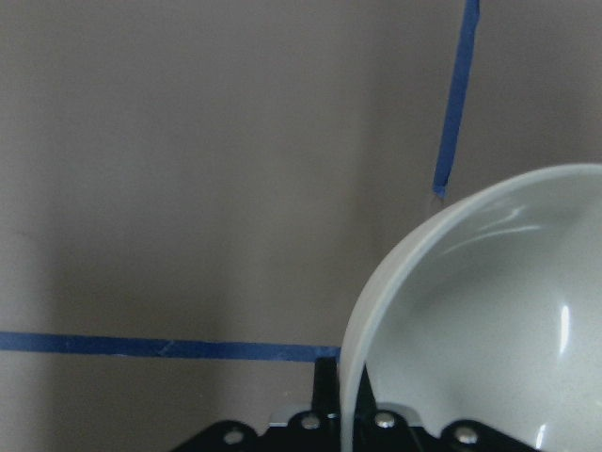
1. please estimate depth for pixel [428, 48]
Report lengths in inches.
The depth is 9.3 in.
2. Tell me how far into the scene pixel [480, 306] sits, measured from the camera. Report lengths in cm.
Somewhere near 21.3 cm.
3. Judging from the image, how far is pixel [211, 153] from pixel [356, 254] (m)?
I'd say 0.096 m.
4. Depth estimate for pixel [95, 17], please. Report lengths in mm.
206 mm from the camera.
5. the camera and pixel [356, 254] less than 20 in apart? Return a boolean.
True
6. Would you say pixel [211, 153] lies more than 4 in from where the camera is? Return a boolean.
True
